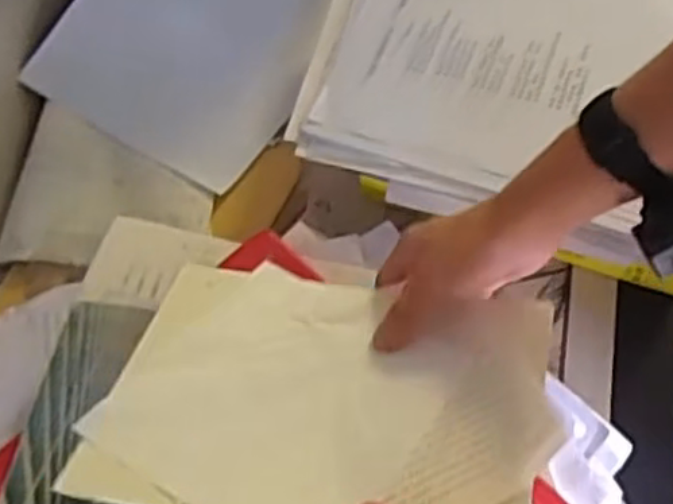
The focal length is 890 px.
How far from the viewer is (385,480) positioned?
516 mm

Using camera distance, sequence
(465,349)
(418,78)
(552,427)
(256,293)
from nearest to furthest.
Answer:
(552,427), (465,349), (256,293), (418,78)

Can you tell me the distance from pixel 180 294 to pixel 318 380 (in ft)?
0.38

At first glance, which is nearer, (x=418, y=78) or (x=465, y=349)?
(x=465, y=349)

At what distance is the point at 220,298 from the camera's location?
61.4cm

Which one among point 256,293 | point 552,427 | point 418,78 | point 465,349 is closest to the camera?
point 552,427

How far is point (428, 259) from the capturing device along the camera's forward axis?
54.5 cm

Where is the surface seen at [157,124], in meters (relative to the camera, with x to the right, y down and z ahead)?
(-0.161, -0.120, 0.867)

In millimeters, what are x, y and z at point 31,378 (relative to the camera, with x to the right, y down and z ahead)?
(-206, 85, 688)

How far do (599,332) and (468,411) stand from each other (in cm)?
23.3

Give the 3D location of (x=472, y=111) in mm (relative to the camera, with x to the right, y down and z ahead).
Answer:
(108, -112, 696)

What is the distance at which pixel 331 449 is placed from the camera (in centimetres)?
53.2

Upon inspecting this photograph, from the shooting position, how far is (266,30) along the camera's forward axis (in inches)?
34.32

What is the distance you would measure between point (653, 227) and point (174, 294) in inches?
12.31

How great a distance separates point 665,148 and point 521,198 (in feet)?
0.30

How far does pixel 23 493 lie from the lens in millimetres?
613

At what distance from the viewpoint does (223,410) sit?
21.79 inches

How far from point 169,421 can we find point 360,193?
295 mm

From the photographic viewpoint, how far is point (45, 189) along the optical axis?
81.6 cm

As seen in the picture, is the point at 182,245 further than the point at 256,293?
Yes

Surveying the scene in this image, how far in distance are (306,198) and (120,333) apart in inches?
8.25

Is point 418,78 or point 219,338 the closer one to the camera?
point 219,338

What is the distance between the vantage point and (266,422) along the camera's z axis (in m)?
0.55
